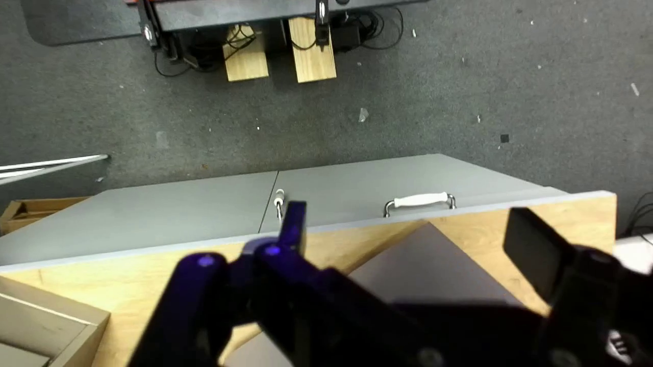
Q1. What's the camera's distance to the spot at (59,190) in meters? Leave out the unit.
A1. 1.58

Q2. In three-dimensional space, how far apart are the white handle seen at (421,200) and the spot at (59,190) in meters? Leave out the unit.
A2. 1.59

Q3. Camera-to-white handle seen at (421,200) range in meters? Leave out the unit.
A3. 0.68

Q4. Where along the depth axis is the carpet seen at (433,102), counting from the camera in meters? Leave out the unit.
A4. 1.59

